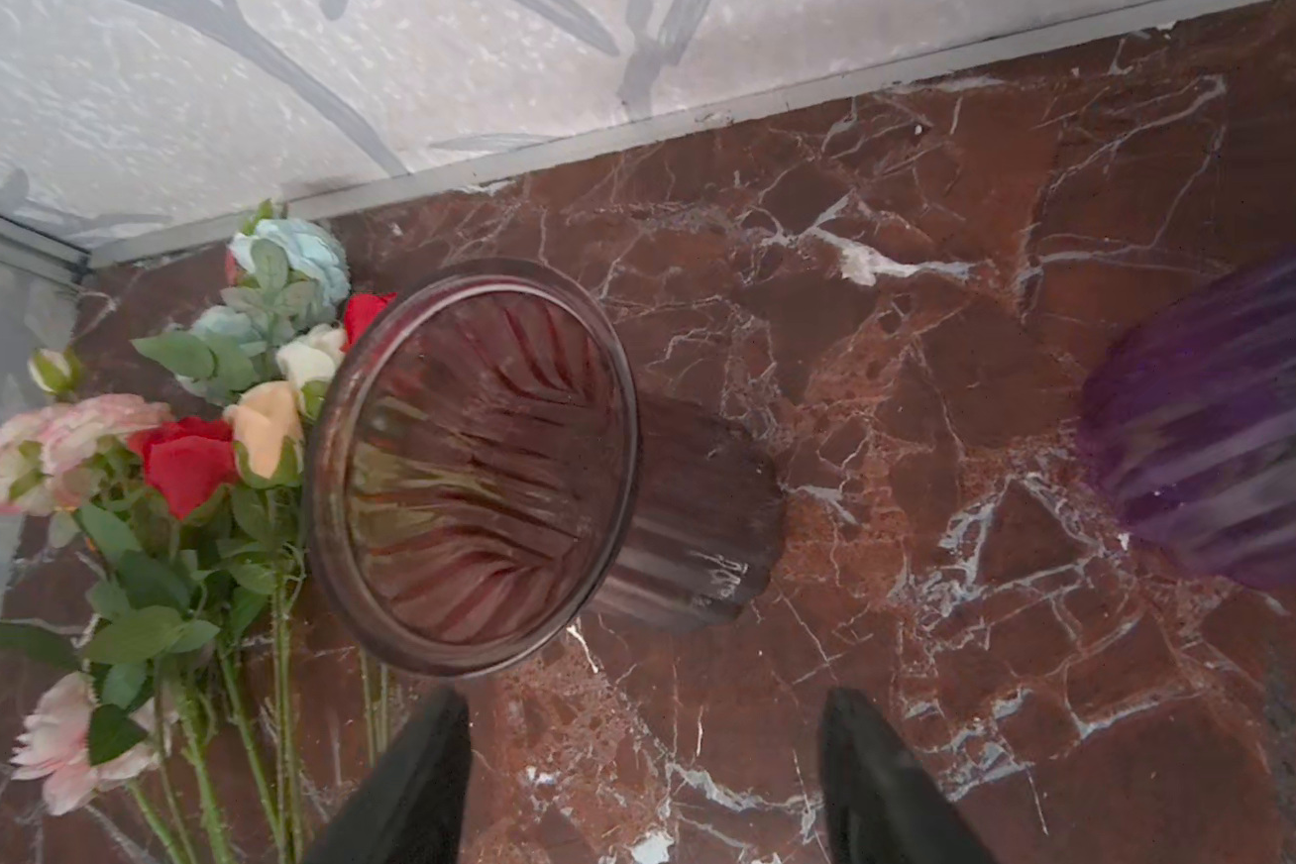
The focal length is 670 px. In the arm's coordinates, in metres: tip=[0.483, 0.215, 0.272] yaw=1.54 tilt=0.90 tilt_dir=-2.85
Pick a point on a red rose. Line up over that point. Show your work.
Red rose: pixel (188, 462)
Going straight down, the gripper lands at: (836, 644)
Gap right in the image ≈ -0.349 m
Gap up in the image ≈ 0.095 m
Image right, in the arm's axes = (cos(yaw), sin(yaw)) = (cos(1.54), sin(1.54)) = (0.031, 1.000)
Image up, in the arm's axes = (-sin(yaw), cos(yaw)) = (-1.000, 0.031)
Move = gap right × image right + gap up × image up = -0.349 × (0.031, 1.000) + 0.095 × (-1.000, 0.031) = (-0.106, -0.346) m
New position = tip + move = (0.483, 0.215) + (-0.106, -0.346) = (0.377, -0.131) m
Distance to move = √((-0.106)² + (-0.346)²) = 0.362 m
Lined up before the move (within 0.02 m)? 0.362 ≥ 0.02, so no
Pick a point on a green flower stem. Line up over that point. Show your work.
Green flower stem: pixel (228, 664)
Going straight down, the gripper lands at: (836, 644)
Gap right in the image ≈ -0.375 m
Gap up in the image ≈ -0.012 m
Image right, in the arm's axes = (cos(yaw), sin(yaw)) = (cos(1.54), sin(1.54)) = (0.031, 1.000)
Image up, in the arm's axes = (-sin(yaw), cos(yaw)) = (-1.000, 0.031)
Move = gap right × image right + gap up × image up = -0.375 × (0.031, 1.000) + (-0.012) × (-1.000, 0.031) = (0.000, -0.375) m
New position = tip + move = (0.483, 0.215) + (0.000, -0.375) = (0.483, -0.160) m
Distance to move = √(0.000² + (-0.375)²) = 0.375 m
Lined up before the move (within 0.02 m)? 0.375 ≥ 0.02, so no
